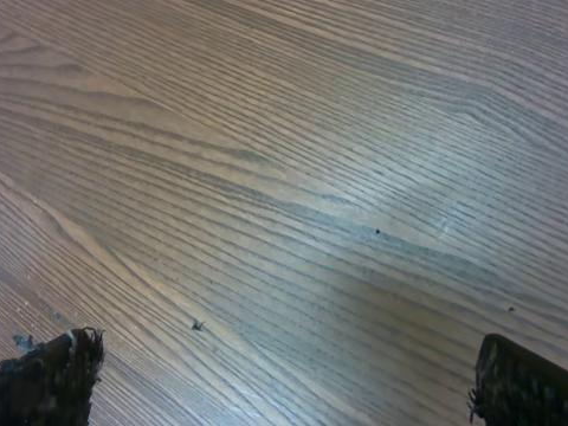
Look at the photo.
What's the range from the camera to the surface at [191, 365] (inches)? 11.3 in
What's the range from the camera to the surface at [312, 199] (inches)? 10.4 in
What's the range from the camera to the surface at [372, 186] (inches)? 10.0 in
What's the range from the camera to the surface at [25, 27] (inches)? 13.8 in
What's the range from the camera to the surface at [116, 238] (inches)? 12.2 in
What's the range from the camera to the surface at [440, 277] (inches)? 9.4 in
